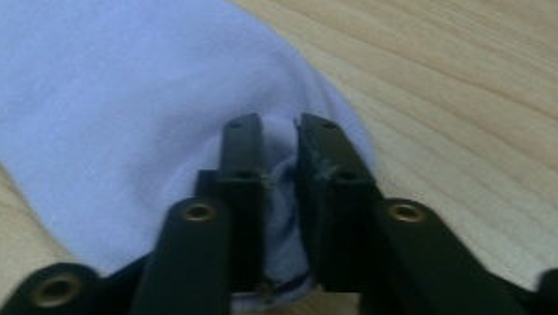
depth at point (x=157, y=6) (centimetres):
12.7
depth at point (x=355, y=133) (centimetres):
11.7
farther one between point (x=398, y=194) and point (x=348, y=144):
point (x=398, y=194)
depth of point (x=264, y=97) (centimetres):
10.4
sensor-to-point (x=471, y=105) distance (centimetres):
12.7
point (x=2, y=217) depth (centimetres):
11.3
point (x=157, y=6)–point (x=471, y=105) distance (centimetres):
10.3
